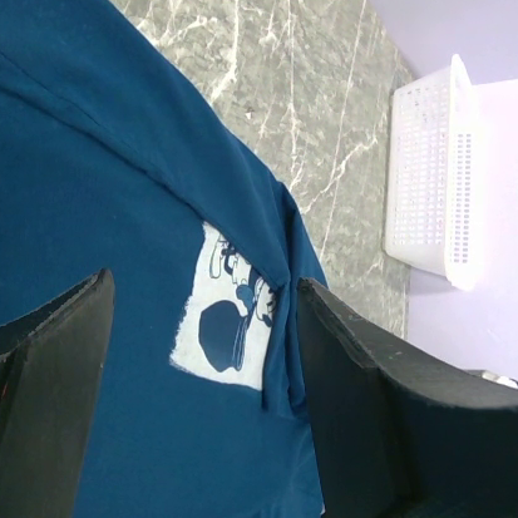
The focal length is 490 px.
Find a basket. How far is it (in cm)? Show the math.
Location: (432, 206)
Endpoints: (431, 271), (433, 74)
Size in pixels = sqrt((433 - 431)**2 + (271 - 74)**2) = 197 px
Physical size ~ 30.3 cm
Distance from the camera = focal length * physical size / size in pixels = 490 * 30.3 / 197 = 75.4 cm
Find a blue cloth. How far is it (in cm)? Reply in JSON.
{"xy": [16, 148], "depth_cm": 25.7}
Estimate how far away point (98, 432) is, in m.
0.302
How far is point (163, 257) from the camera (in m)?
0.349
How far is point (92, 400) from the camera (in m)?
0.129
